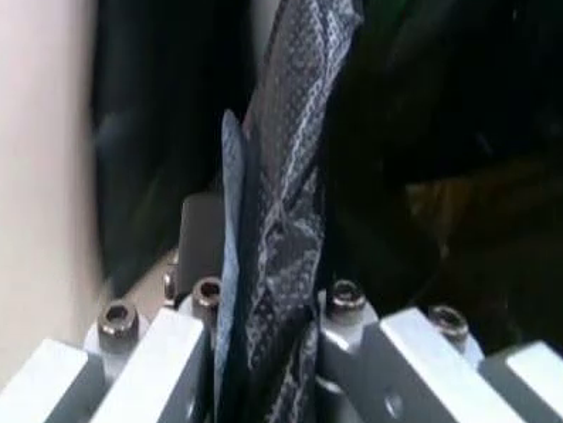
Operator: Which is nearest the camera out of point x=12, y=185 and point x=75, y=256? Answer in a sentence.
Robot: In the comparison between point x=12, y=185 and point x=75, y=256, the closer to the camera is point x=12, y=185.
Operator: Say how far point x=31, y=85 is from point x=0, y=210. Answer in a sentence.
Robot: Point x=31, y=85 and point x=0, y=210 are 7.9 centimeters apart.
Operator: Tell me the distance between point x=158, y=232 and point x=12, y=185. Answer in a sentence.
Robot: In the real scene, point x=158, y=232 and point x=12, y=185 are separated by 12.1 centimeters, point to point.
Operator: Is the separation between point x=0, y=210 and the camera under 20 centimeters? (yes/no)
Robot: no
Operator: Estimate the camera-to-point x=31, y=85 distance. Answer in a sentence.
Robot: Along the camera's viewing axis, point x=31, y=85 is 32.6 centimeters out.
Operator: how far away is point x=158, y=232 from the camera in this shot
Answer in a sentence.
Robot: Looking through the camera, point x=158, y=232 is about 34.5 centimeters away.
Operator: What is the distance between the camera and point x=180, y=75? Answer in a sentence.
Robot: The distance between the lens and point x=180, y=75 is 31.9 centimeters.
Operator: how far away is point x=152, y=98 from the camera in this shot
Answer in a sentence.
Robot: Point x=152, y=98 lies at roughly 31.0 centimeters from the camera.
